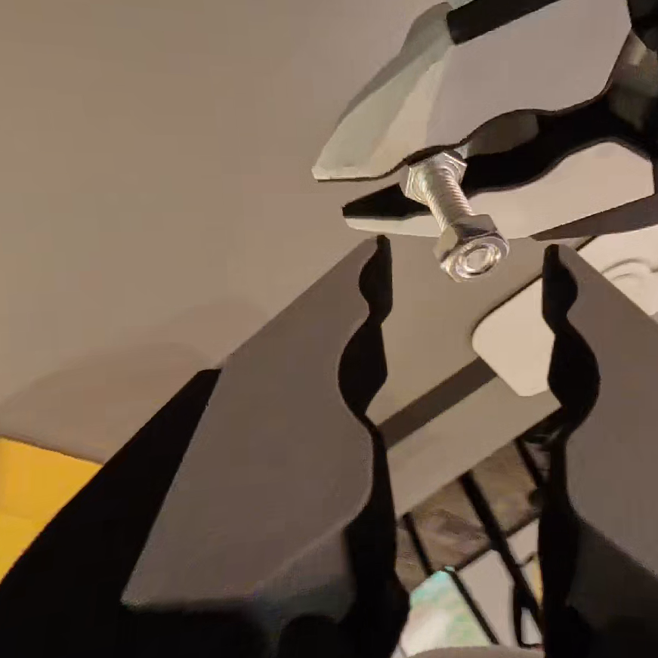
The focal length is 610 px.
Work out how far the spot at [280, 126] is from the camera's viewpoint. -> 28.9 centimeters
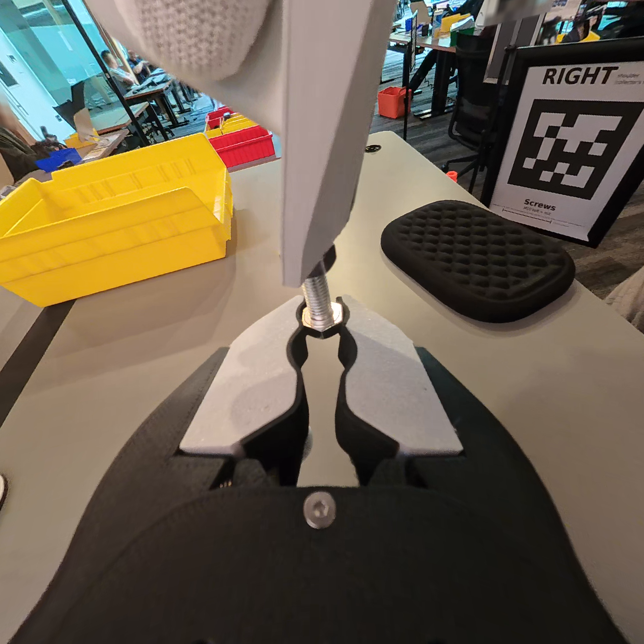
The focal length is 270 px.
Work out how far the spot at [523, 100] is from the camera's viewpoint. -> 48.8 centimeters
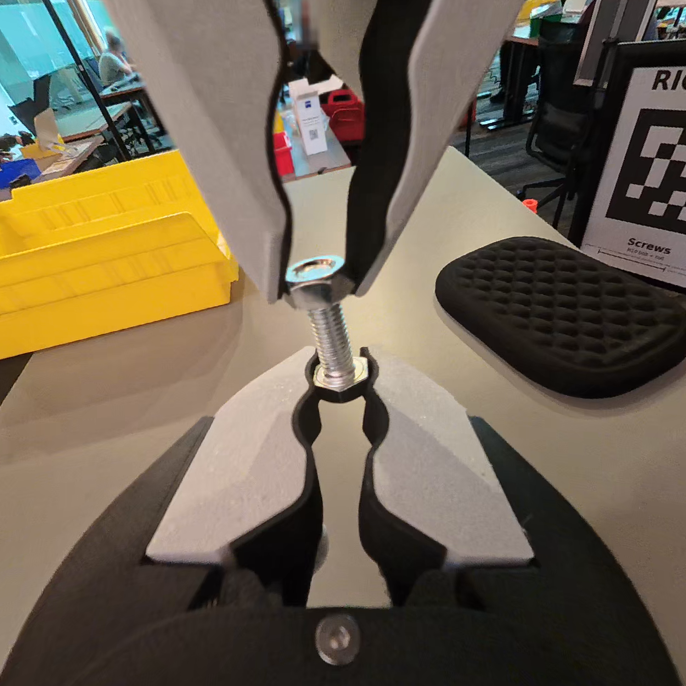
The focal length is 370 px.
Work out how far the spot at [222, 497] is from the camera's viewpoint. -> 7.0 centimeters
